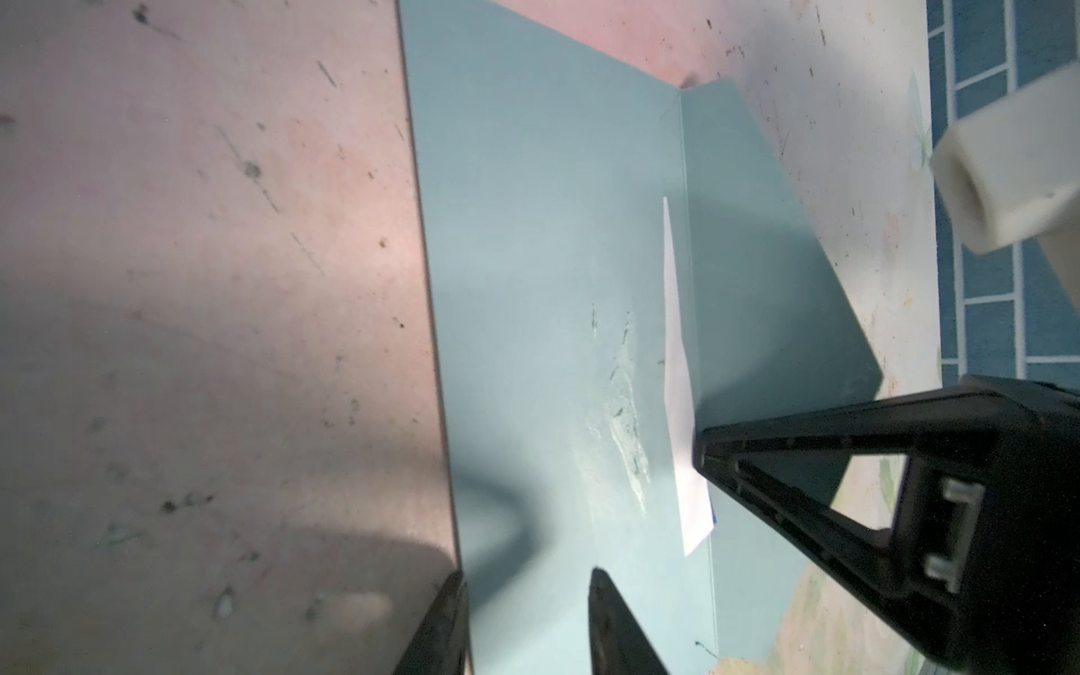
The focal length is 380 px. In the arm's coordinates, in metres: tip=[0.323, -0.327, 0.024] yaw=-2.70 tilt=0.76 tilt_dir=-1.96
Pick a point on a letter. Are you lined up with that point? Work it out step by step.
Letter: pixel (682, 398)
Where the gripper would land if lowered vertically: (496, 568)
Offset right in the picture ≈ 0.082 m
Offset up in the picture ≈ 0.041 m
Picture right, in the arm's axes = (cos(yaw), sin(yaw)) = (cos(-2.70), sin(-2.70)) = (-0.904, -0.427)
Picture up, in the arm's axes = (-sin(yaw), cos(yaw)) = (0.427, -0.904)
Move = offset right × picture right + offset up × picture up = 0.082 × (-0.904, -0.427) + 0.041 × (0.427, -0.904) = (-0.057, -0.072) m
New position = tip + move = (0.323, -0.327) + (-0.057, -0.072) = (0.266, -0.399) m
Length of the move = √((-0.057)² + (-0.072)²) = 0.092 m
Lined up (within 0.02 m)? 0.092 ≥ 0.02, so no
